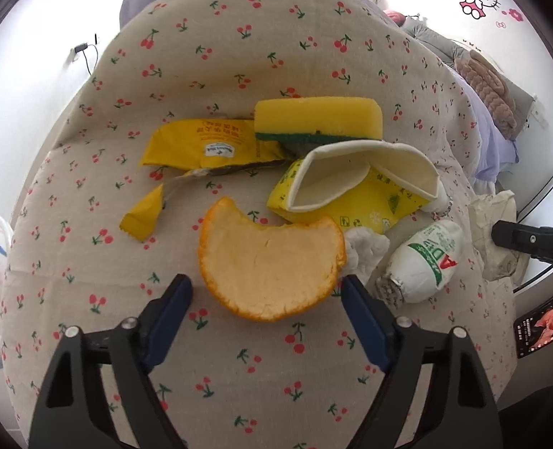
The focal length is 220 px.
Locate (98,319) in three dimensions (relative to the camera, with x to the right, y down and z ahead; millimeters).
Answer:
(-104, 57, 89)

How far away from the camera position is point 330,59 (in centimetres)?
13.4

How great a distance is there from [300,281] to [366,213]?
3.00 inches

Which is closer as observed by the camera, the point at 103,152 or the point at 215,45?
the point at 215,45

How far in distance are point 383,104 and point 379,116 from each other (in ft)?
0.261

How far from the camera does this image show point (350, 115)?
11.2 cm

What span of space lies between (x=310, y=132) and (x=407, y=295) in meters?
0.118

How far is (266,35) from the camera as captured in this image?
0.116m

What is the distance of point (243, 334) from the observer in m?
0.109

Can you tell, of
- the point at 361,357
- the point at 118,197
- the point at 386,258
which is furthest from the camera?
the point at 386,258

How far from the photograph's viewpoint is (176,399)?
0.264ft

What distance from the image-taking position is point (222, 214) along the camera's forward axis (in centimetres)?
11.1

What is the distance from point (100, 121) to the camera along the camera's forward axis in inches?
5.81

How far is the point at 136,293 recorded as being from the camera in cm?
10.5

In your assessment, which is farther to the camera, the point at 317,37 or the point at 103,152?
the point at 103,152

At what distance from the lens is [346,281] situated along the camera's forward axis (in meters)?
0.107

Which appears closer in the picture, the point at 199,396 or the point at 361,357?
the point at 199,396

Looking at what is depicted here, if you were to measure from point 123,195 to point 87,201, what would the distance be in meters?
0.035

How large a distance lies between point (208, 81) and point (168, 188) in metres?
0.091

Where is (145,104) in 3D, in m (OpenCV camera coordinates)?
(-0.115, -0.107, 0.150)

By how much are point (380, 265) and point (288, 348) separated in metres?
0.090

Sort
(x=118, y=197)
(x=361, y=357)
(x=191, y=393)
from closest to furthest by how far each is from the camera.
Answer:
(x=191, y=393), (x=361, y=357), (x=118, y=197)

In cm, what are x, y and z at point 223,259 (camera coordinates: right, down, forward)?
(-2.6, 1.7, 10.4)
